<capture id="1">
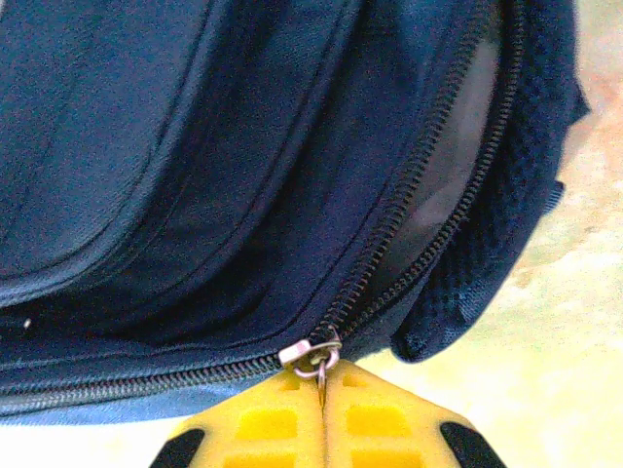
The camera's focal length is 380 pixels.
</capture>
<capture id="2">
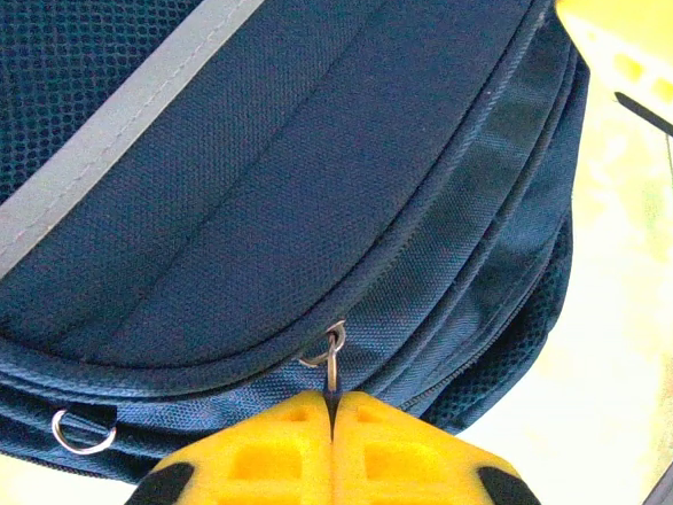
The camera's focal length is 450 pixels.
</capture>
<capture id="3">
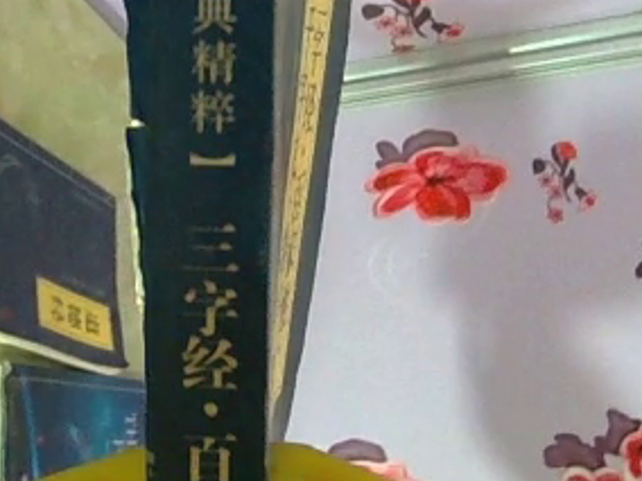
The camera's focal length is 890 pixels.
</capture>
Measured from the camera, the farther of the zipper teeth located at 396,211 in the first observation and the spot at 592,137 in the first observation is the spot at 592,137 in the first observation.
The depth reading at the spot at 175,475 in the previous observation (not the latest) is 6 cm.
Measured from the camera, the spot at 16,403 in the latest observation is 50 cm away.
